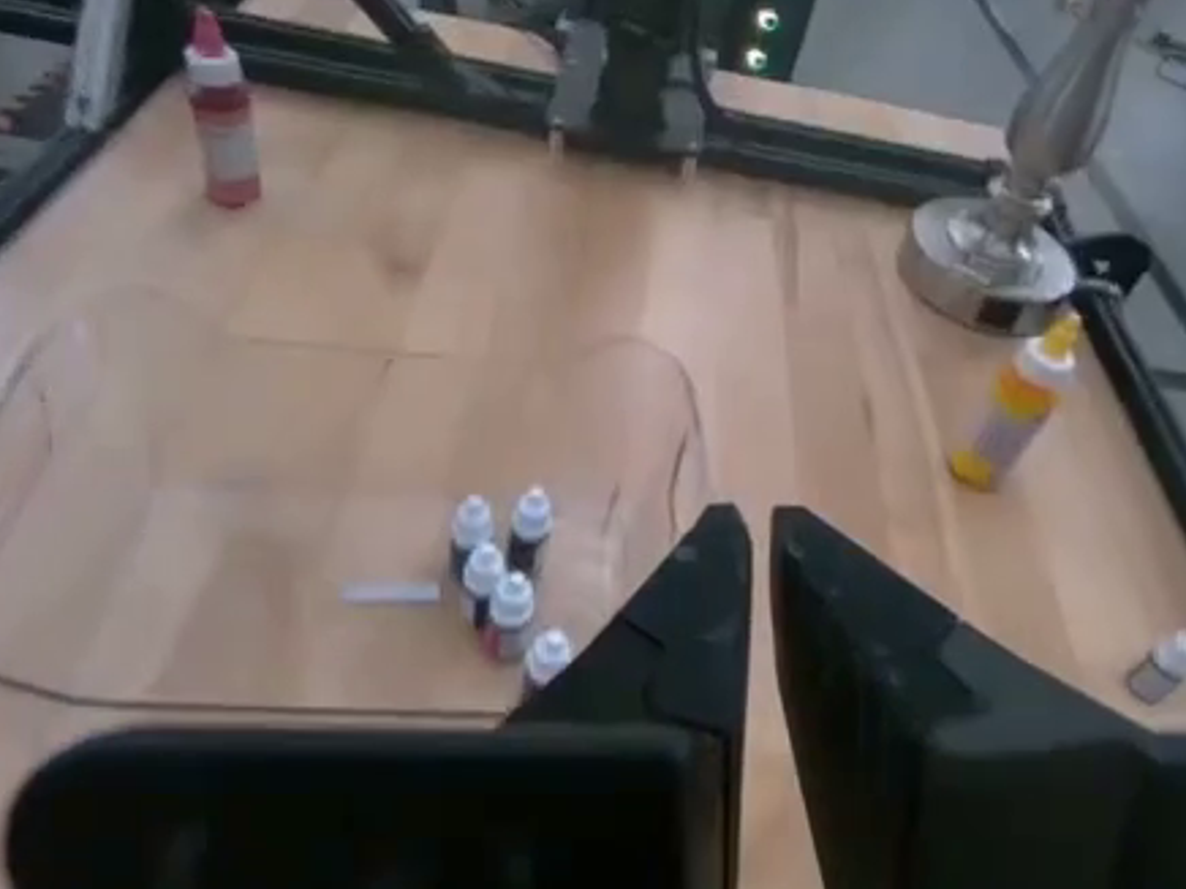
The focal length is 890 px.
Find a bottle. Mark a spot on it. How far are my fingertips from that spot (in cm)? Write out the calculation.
Where the fingertips would meet: at (743, 564), depth ≈ 10.9 cm
Bottle: at (1035, 376), depth ≈ 46.2 cm
Forward = object depth - fingertip depth = 46.2 - 10.9 = 35.3 cm
Right of the fingertips ≈ 18.8 cm
Down from the fingertips ≈ -3.8 cm
Straight-line distance = √(forward² + right² + down²) = √(35.3² + 18.8² + (-3.8)²) = 40.2 cm
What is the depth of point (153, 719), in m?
0.332
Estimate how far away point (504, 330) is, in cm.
53.2
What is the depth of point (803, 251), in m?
0.662
